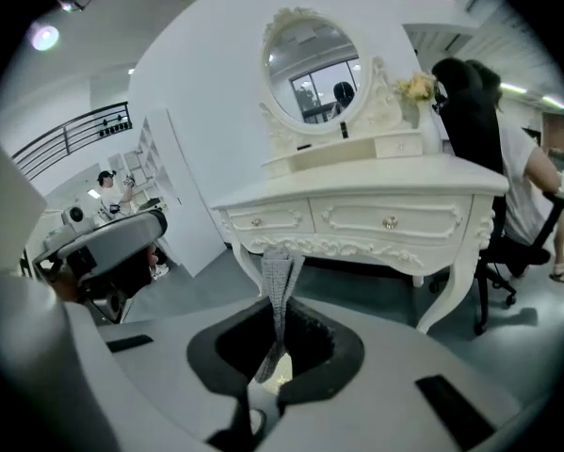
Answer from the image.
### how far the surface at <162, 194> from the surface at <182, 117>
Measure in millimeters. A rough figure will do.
approximately 1105 mm

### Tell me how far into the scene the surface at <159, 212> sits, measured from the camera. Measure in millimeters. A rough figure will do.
approximately 107 mm

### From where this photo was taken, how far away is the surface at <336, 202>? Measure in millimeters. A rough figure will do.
approximately 332 mm

